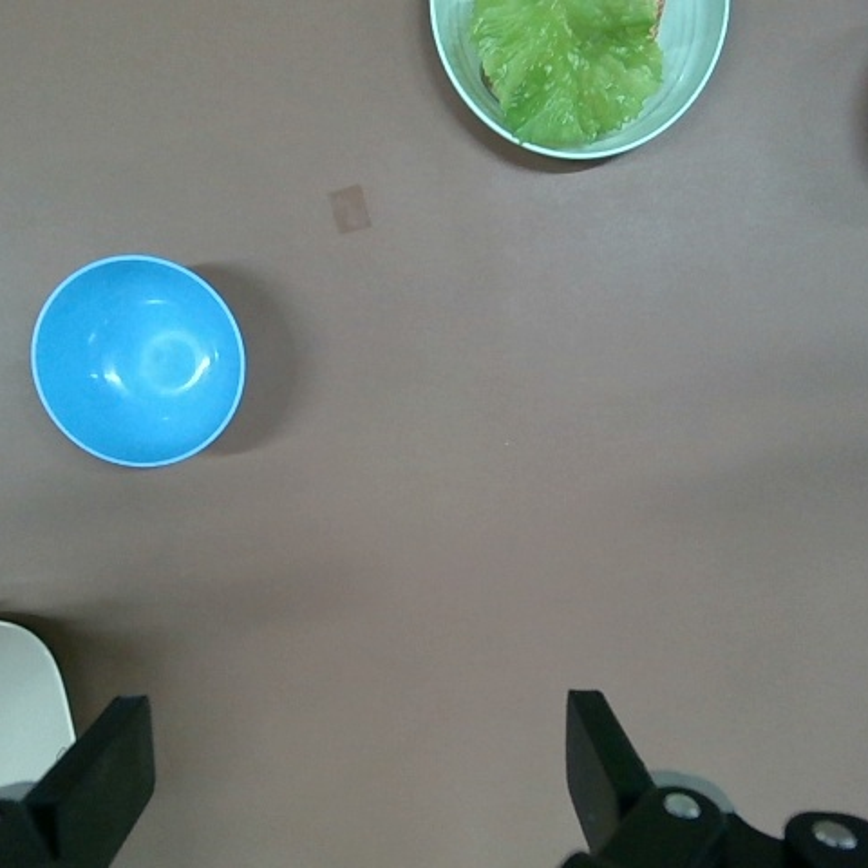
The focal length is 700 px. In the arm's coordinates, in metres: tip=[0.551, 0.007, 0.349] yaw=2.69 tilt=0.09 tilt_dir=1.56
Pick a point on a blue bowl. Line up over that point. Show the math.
Blue bowl: pixel (138, 348)
Where the gripper would land: (374, 445)
Offset right in the picture ≈ -0.163 m
Offset up in the picture ≈ 0.074 m
Picture right, in the arm's axes = (cos(yaw), sin(yaw)) = (cos(2.69), sin(2.69)) = (-0.900, 0.436)
Picture up, in the arm's axes = (-sin(yaw), cos(yaw)) = (-0.436, -0.900)
Move = offset right · picture right + offset up · picture up = -0.163 · (-0.900, 0.436) + 0.074 · (-0.436, -0.900) = (0.114, -0.138) m
New position = tip + move = (0.551, 0.007) + (0.114, -0.138) = (0.665, -0.131) m
Length of the move = √(0.114² + (-0.138)²) = 0.179 m
Lined up before the move (within 0.02 m)? 0.179 ≥ 0.02, so no
